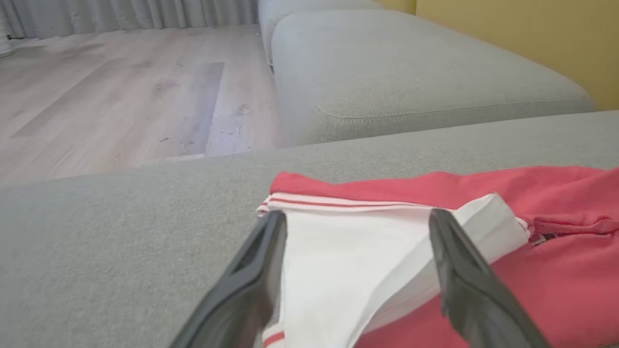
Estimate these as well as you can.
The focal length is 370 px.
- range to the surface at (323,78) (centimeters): 71.0
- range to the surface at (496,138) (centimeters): 38.1
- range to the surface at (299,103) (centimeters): 71.9
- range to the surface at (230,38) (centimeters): 285.4
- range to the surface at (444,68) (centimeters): 68.1
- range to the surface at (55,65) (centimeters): 239.7
